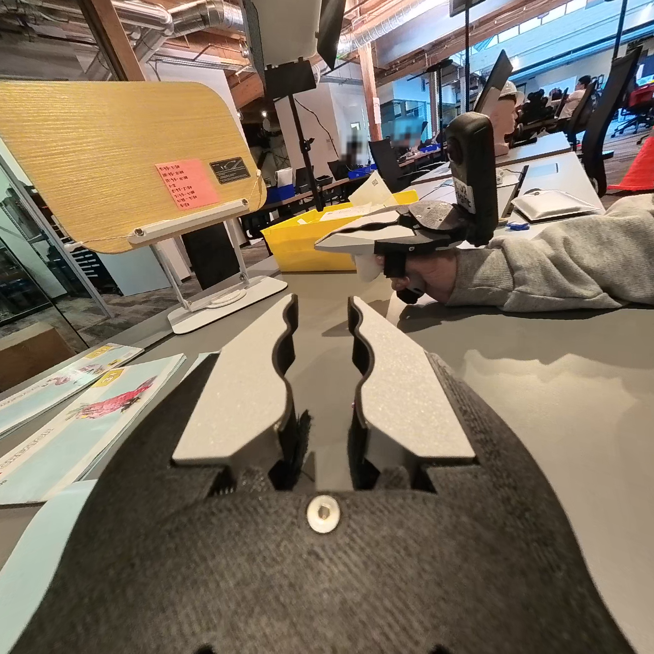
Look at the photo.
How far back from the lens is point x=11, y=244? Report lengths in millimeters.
3924 mm
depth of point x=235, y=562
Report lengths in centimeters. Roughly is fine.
4 cm
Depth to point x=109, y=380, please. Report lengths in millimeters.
376 mm
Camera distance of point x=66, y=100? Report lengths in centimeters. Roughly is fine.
39 cm
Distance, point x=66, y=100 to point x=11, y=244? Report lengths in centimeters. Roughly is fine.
552 cm
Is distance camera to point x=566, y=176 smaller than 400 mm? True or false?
False
